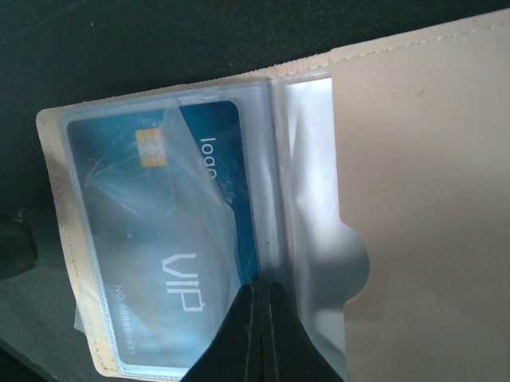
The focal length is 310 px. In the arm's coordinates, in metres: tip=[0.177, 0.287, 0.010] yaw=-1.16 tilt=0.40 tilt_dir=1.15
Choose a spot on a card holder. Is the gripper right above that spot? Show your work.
Card holder: at (420, 95)
Going straight down, the gripper lands at: (260, 300)
Offset right in the image ≈ 0.039 m
Offset up in the image ≈ 0.058 m
Image right, in the arm's axes = (cos(yaw), sin(yaw)) = (cos(-1.16), sin(-1.16)) = (0.399, -0.917)
Image up, in the arm's axes = (-sin(yaw), cos(yaw)) = (0.917, 0.399)
Move = offset right × image right + offset up × image up = 0.039 × (0.399, -0.917) + 0.058 × (0.917, 0.399) = (0.069, -0.013) m
Goal = tip + move = (0.177, 0.287) + (0.069, -0.013) = (0.246, 0.274) m
Length of the move = √(0.069² + (-0.013)²) = 0.070 m
Lined up (within 0.02 m)? 0.070 ≥ 0.02, so no
